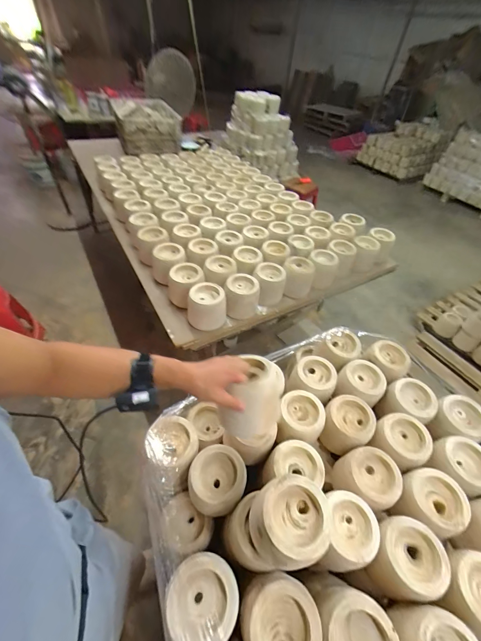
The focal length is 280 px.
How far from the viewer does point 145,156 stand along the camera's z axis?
5.494 ft

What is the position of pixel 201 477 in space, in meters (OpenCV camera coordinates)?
(-0.087, 0.351, 0.618)

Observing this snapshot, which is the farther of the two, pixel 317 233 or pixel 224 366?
pixel 317 233

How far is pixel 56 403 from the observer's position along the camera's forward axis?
4.407ft

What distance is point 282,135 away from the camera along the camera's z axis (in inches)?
93.22

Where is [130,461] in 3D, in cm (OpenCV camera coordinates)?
(-50.2, 64.1, 125.9)

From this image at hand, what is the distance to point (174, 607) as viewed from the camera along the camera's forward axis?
47.1 centimetres

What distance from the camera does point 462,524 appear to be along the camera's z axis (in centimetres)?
57.4

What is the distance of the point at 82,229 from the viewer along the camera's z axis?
2.27m

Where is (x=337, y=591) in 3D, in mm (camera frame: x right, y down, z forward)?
(179, 500, 507)

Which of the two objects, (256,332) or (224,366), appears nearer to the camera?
(224,366)

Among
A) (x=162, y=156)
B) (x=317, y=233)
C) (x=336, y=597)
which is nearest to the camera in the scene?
(x=336, y=597)

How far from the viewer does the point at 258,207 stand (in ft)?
4.58

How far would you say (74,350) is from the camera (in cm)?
44.9

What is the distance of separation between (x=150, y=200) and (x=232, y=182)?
509 mm

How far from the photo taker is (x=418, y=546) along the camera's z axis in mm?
560

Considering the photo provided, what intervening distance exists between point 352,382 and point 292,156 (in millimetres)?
2255

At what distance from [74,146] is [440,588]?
8.363 feet

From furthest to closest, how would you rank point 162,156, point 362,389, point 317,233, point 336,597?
point 162,156
point 317,233
point 362,389
point 336,597

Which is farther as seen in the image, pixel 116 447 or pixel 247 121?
pixel 247 121

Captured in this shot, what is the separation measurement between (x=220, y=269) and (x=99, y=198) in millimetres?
985

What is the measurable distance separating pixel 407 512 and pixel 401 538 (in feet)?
0.20

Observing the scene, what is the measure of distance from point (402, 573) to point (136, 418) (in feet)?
3.92
